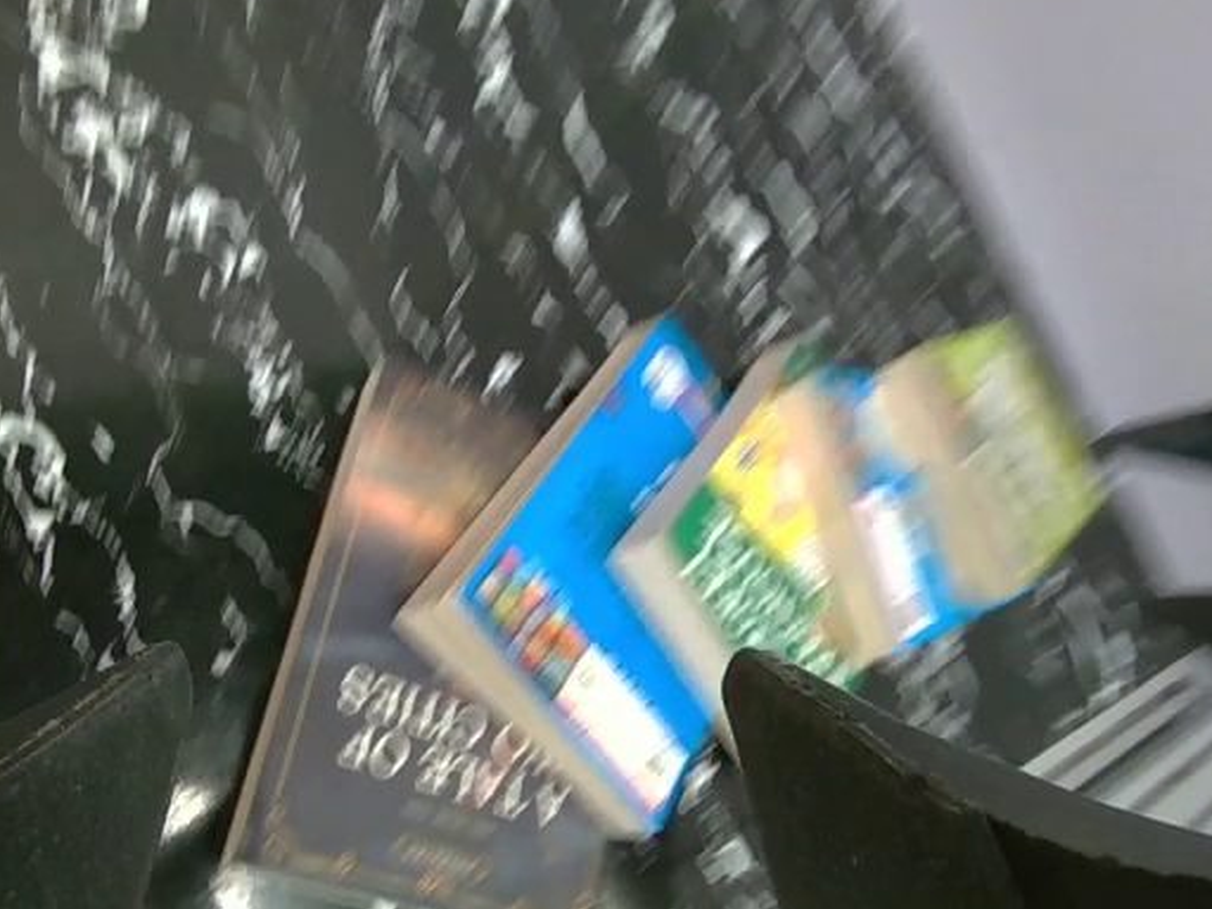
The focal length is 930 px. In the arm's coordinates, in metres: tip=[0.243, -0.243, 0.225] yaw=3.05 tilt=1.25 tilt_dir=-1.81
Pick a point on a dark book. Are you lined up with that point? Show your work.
Dark book: at (397, 791)
Going straight down, the gripper lands at: (218, 795)
Gap right in the picture ≈ 0.059 m
Gap up in the picture ≈ 0.002 m
Picture right, in the arm's axes = (cos(yaw), sin(yaw)) = (cos(3.05), sin(3.05)) = (-0.996, 0.091)
Picture up, in the arm's axes = (-sin(yaw), cos(yaw)) = (-0.091, -0.996)
Move = gap right · picture right + gap up · picture up = 0.059 · (-0.996, 0.091) + 0.002 · (-0.091, -0.996) = (-0.059, 0.003) m
New position = tip + move = (0.243, -0.243) + (-0.059, 0.003) = (0.184, -0.240) m
Distance to move = √((-0.059)² + 0.003²) = 0.059 m
Lined up (within 0.02 m)? 0.059 ≥ 0.02, so no
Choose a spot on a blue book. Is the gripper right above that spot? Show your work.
Blue book: at (525, 613)
Going straight down, the gripper lands at: (218, 795)
Gap right in the picture ≈ 0.091 m
Gap up in the picture ≈ 0.065 m
Picture right, in the arm's axes = (cos(yaw), sin(yaw)) = (cos(3.05), sin(3.05)) = (-0.996, 0.091)
Picture up, in the arm's axes = (-sin(yaw), cos(yaw)) = (-0.091, -0.996)
Move = gap right · picture right + gap up · picture up = 0.091 · (-0.996, 0.091) + 0.065 · (-0.091, -0.996) = (-0.097, -0.056) m
New position = tip + move = (0.243, -0.243) + (-0.097, -0.056) = (0.146, -0.299) m
Distance to move = √((-0.097)² + (-0.056)²) = 0.112 m
Lined up (within 0.02 m)? 0.112 ≥ 0.02, so no
